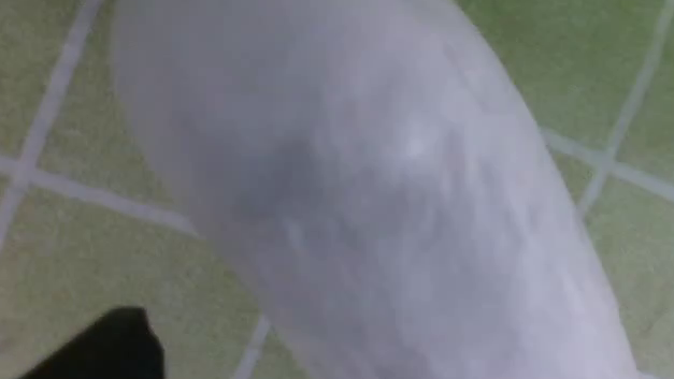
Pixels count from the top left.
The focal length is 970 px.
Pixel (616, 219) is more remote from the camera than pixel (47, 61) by 2.8 cm.
